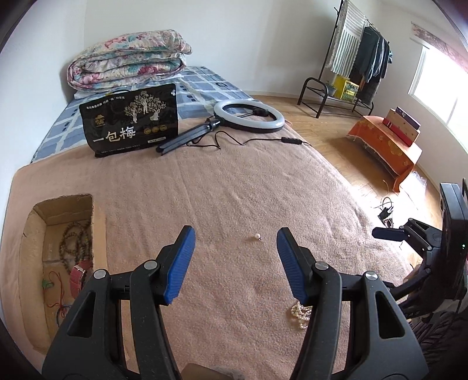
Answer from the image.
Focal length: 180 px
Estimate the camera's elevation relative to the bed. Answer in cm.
26.2 cm

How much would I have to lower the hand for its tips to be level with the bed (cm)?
14.5 cm

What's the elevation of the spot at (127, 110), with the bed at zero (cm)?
10.8 cm

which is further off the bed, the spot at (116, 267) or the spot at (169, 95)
the spot at (169, 95)

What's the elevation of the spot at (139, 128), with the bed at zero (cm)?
6.1 cm

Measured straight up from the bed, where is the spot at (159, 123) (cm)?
6.7 cm

